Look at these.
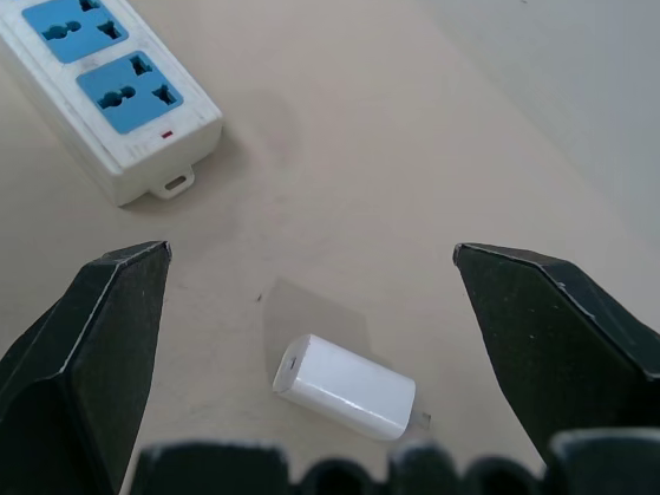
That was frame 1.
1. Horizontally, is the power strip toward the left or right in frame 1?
left
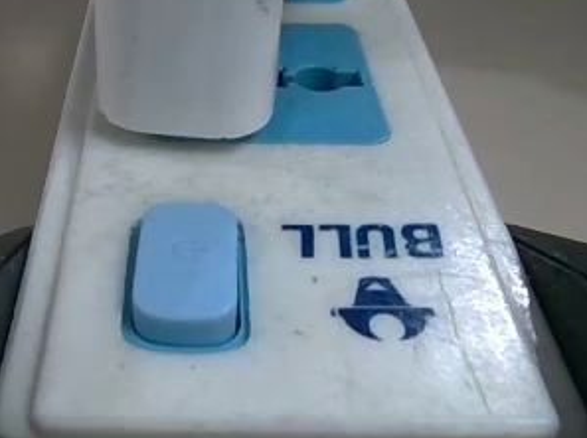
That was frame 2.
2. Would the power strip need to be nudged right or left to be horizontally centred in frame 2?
left
